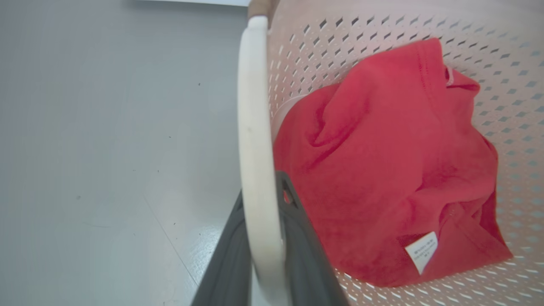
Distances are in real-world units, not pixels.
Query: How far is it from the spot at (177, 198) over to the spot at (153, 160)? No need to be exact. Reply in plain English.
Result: About 46 mm, straight-line.
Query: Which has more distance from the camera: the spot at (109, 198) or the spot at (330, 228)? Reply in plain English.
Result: the spot at (109, 198)
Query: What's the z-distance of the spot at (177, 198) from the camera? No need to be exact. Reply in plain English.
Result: 203 mm from the camera.
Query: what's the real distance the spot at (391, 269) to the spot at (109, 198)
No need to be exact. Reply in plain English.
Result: approx 255 mm
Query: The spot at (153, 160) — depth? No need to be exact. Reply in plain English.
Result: Maybe 208 mm.
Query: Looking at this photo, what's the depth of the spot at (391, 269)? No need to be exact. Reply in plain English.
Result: 149 mm or so.
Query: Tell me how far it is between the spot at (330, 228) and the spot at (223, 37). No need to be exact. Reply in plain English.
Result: Around 219 mm.
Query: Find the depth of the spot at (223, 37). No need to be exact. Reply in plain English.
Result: Somewhere near 229 mm.
